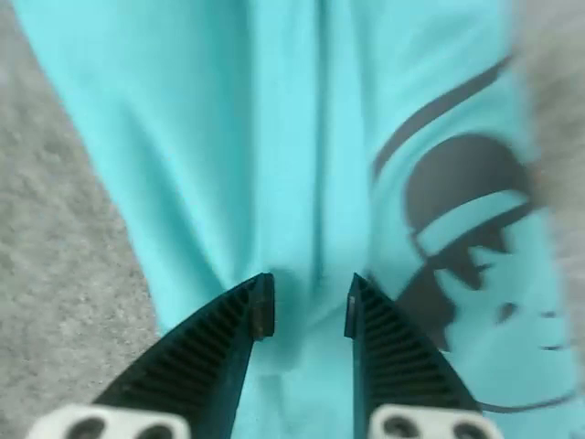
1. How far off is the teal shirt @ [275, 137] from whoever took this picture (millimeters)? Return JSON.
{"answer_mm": 119}
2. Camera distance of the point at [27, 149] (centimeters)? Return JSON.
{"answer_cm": 12.4}
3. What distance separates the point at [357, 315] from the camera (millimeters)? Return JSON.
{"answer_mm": 110}
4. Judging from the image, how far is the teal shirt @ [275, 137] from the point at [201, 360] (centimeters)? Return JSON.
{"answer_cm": 6.3}
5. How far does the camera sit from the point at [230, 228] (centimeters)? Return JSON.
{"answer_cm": 12.7}
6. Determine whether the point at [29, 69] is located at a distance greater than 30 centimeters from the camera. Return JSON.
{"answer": false}
